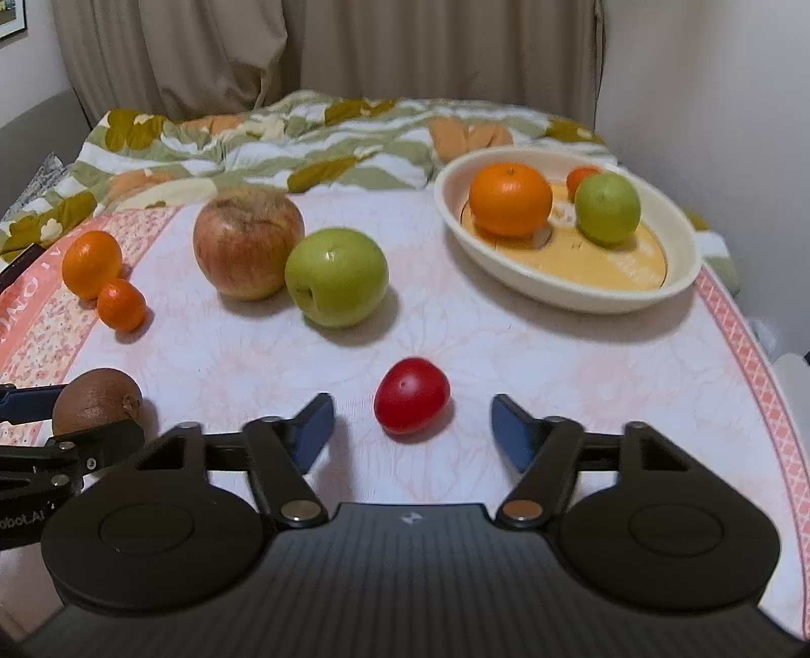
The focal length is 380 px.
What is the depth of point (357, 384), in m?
0.182
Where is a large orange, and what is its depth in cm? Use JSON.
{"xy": [510, 195], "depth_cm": 22.7}
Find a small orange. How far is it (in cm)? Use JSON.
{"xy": [122, 304], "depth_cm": 19.1}
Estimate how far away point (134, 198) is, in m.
0.657
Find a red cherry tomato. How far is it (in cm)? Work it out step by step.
Position in the image: (414, 392)
Opposite edges: (381, 425), (438, 368)
Apparent size = sqrt((438 - 381)**2 + (425 - 368)**2) = 81 px
Physical size ~ 3.4 cm
Depth = focal length * physical size / apparent size = 380 * 3.4 / 81 = 16.0 cm
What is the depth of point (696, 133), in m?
0.619
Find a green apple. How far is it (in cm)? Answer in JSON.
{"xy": [335, 273], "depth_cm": 18.0}
